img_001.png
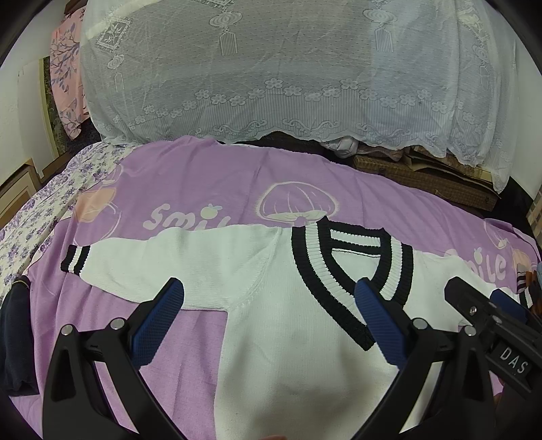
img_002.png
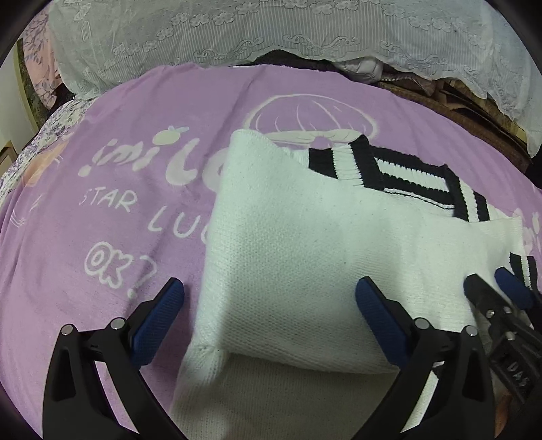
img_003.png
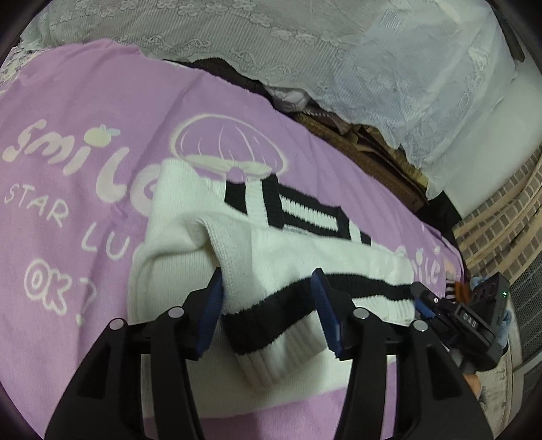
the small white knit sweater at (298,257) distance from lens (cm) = 18
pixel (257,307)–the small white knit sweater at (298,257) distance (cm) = 7
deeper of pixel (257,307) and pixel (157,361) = pixel (257,307)
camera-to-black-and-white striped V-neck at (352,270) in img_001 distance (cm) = 30
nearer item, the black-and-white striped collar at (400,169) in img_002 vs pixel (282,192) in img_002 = pixel (282,192) in img_002
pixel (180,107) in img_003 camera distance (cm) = 24
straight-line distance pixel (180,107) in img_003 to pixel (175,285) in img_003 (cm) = 24
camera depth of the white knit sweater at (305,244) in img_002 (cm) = 12
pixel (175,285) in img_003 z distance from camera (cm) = 11
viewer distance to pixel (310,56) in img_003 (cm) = 37
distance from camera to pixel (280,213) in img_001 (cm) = 40
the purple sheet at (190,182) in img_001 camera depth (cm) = 44
